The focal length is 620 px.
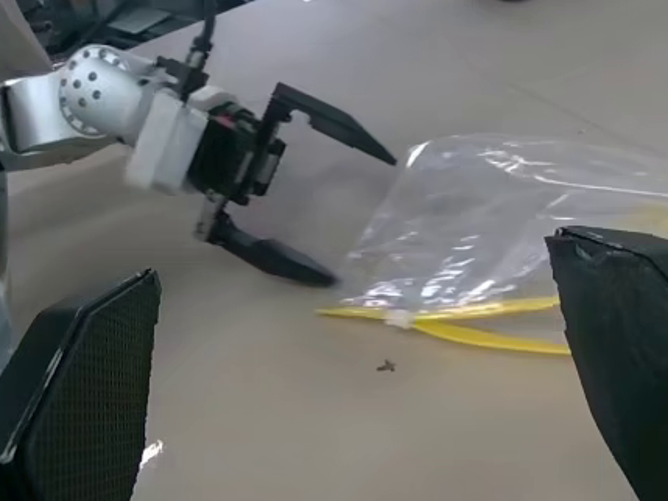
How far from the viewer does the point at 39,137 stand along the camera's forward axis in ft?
1.163

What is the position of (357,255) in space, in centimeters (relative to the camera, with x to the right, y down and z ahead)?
(1.3, 0.3, 35.2)

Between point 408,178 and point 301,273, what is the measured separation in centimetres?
10.0

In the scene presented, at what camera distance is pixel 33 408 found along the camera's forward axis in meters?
0.061

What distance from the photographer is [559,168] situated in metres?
0.367

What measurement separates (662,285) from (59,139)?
35.5 cm

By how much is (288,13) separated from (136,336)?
0.649 m

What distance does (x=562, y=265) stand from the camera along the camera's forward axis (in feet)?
0.324

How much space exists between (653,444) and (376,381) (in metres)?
0.218

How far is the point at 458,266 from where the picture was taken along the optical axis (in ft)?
1.071

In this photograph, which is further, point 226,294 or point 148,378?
point 226,294

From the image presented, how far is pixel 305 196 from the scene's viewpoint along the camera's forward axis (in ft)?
1.312

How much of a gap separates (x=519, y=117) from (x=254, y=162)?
189 mm

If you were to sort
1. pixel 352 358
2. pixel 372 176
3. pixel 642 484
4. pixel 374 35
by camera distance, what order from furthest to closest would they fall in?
pixel 374 35
pixel 372 176
pixel 352 358
pixel 642 484

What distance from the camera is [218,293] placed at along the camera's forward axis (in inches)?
13.85

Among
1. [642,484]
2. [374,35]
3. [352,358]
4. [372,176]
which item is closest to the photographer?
[642,484]

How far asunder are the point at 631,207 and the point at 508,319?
9.7 centimetres

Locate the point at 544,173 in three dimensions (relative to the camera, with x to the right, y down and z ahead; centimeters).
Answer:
(12.3, -4.5, 36.5)

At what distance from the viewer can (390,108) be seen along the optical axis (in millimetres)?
462

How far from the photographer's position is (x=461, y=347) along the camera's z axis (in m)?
0.295

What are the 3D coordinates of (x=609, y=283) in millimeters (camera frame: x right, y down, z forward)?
(37, 4, 84)

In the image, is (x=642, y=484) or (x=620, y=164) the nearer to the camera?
(x=642, y=484)

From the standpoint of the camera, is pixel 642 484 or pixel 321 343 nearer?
pixel 642 484
